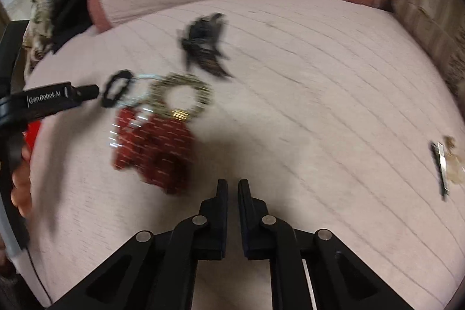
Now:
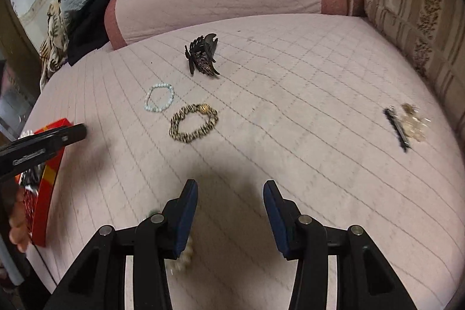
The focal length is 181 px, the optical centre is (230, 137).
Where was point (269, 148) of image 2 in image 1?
[308, 208]
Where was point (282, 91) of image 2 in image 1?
[324, 112]
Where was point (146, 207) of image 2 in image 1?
hidden
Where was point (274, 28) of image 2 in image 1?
[298, 12]
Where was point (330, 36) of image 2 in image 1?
[366, 32]
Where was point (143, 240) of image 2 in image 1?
on the gripper
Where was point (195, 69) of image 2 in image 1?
[195, 66]
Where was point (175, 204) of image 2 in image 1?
on the gripper
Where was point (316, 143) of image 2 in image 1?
[366, 197]
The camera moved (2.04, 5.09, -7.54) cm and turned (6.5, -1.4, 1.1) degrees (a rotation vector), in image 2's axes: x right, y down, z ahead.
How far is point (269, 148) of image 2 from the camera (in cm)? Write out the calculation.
Match in image 1: (308, 208)
Lens distortion: too large to triangulate
Estimated depth ≈ 18.3 cm
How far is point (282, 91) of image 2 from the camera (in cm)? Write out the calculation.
Match in image 1: (324, 112)
Lens distortion: too large to triangulate
Estimated depth ≈ 22.1 cm
